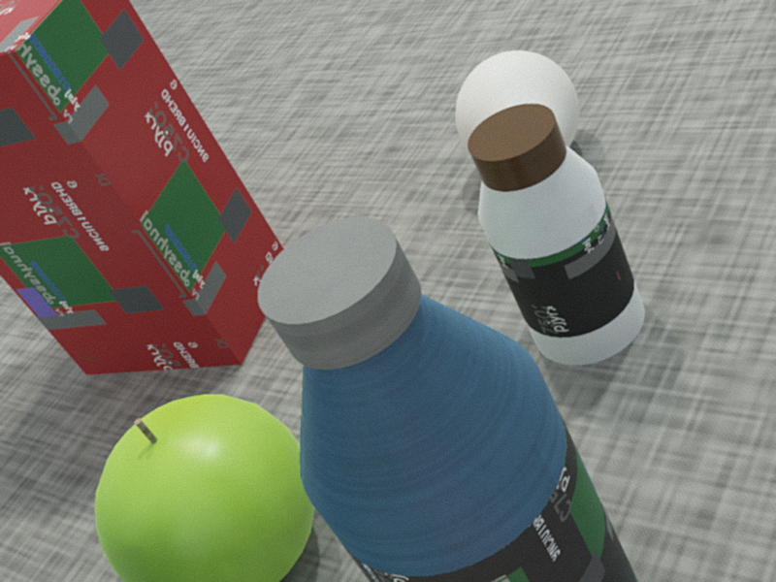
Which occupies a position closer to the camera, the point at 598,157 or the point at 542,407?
the point at 542,407

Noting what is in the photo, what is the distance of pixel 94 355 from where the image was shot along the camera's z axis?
0.488 m

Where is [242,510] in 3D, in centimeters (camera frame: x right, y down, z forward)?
(-4.5, 6.8, 32.2)

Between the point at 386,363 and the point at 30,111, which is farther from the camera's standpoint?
the point at 30,111

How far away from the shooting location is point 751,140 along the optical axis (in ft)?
1.414

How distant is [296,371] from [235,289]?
0.159ft

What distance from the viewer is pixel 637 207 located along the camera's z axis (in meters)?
0.429

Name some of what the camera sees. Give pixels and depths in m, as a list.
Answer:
- bottle [554, 237]: 0.340 m

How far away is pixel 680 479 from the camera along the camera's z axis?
1.070 ft

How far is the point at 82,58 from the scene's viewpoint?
0.389 metres

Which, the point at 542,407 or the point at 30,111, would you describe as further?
the point at 30,111

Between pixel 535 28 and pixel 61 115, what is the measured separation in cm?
29.2

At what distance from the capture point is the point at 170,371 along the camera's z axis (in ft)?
1.570

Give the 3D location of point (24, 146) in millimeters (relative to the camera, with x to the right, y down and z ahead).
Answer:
(-138, -55, 395)

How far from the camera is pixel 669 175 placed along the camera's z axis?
436 millimetres

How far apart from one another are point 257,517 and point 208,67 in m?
0.465

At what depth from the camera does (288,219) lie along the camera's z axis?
533mm

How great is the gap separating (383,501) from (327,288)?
0.151ft
